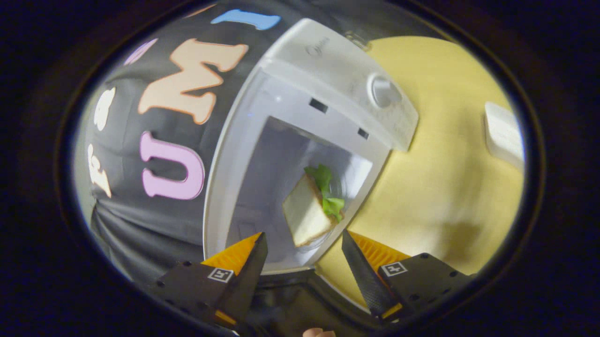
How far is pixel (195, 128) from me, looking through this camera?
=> Approximately 15.3 in.
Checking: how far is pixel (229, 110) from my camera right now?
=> Approximately 16.3 in.
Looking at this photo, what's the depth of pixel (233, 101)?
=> Approximately 15.9 in.
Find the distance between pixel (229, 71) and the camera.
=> Approximately 13.3 in.
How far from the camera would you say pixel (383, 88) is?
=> Approximately 4.7 in.
